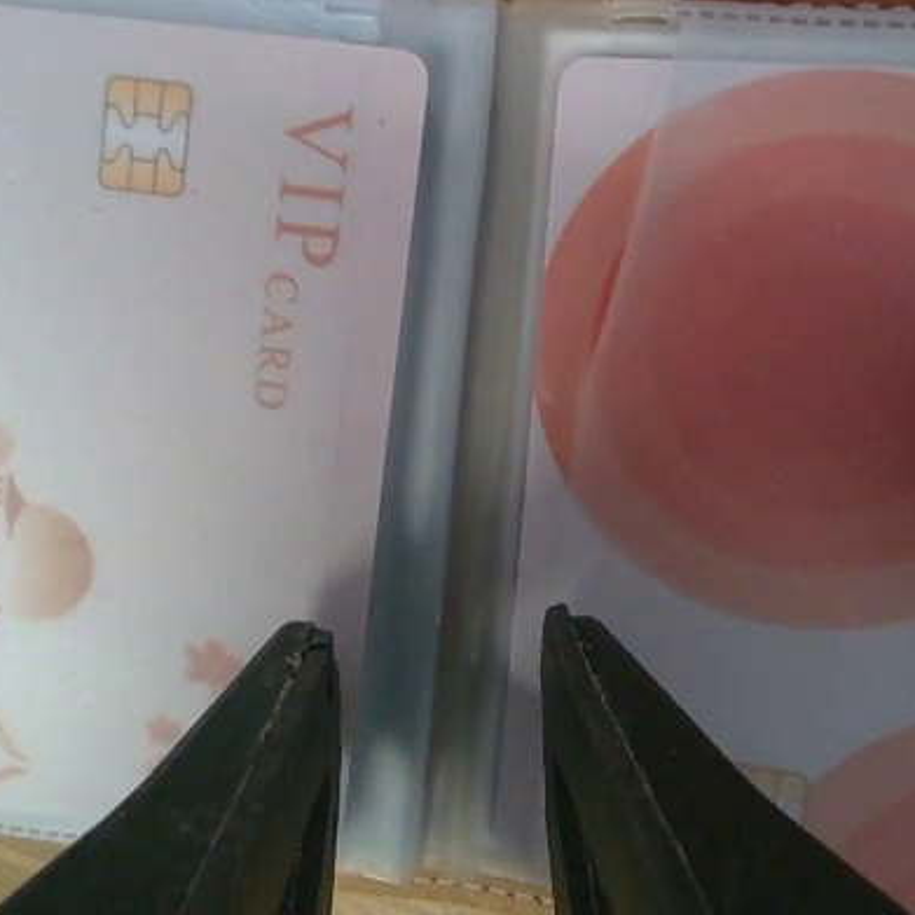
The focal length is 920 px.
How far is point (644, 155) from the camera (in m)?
0.088
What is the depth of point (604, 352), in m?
0.090
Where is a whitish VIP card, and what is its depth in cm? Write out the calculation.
Location: (129, 235)
Opposite edges: (57, 832), (144, 23)
Apparent size = sqrt((144 - 57)^2 + (832 - 23)^2) = 814 px
Physical size ≈ 8.7 cm
Depth = focal length * physical size / apparent size = 920 * 8.7 / 814 = 9.8 cm
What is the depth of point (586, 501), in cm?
9.2
